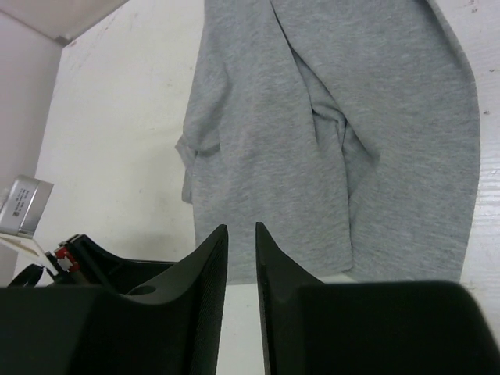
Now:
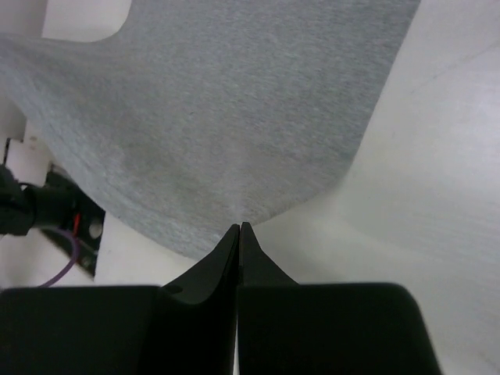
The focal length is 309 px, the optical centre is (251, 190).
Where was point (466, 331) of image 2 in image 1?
out of view
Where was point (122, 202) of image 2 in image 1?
out of view
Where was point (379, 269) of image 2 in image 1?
out of view
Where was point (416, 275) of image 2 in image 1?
out of view
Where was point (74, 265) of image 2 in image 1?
out of view
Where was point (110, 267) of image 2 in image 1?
out of view
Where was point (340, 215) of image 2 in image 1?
out of view
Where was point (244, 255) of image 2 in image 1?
on the gripper
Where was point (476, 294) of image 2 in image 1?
out of view
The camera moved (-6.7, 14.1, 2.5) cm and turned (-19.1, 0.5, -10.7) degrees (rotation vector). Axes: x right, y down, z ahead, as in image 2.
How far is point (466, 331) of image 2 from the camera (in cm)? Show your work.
Match in image 1: out of view, so can't triangulate
Depth ~ 20.2 cm
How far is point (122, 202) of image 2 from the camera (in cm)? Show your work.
Match in image 1: out of view, so can't triangulate
Depth ~ 37.0 cm
